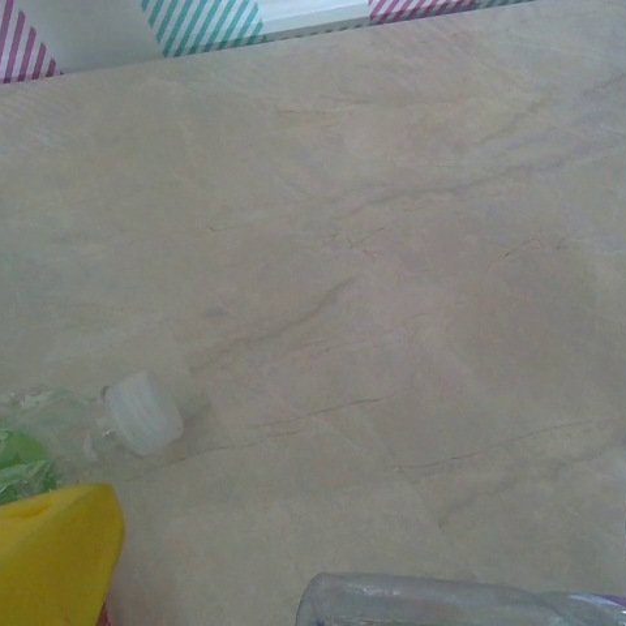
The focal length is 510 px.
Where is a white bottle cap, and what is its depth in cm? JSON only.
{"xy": [142, 411], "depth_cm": 19.9}
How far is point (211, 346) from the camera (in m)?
0.261
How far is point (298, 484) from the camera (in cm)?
21.9
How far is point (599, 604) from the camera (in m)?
0.154
